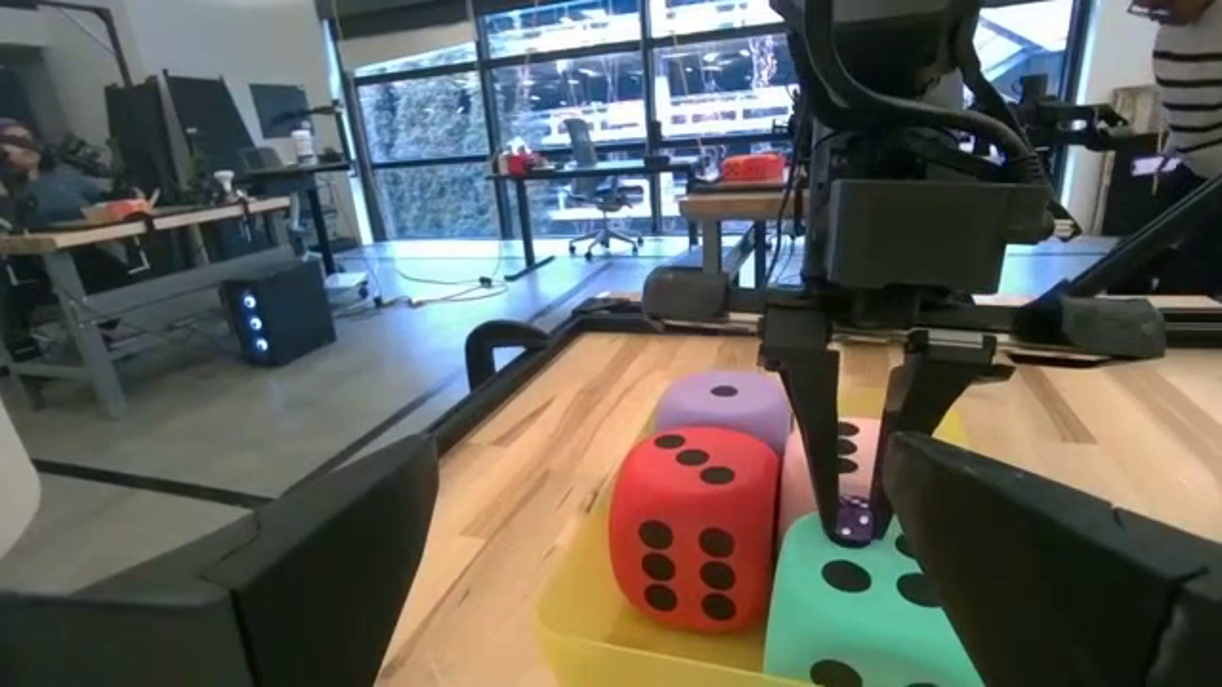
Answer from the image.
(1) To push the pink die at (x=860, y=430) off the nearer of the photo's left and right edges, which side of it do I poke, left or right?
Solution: left
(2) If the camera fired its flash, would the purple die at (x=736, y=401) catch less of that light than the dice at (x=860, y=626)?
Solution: yes
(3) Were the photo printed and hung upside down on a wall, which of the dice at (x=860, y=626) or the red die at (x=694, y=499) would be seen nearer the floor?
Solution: the red die
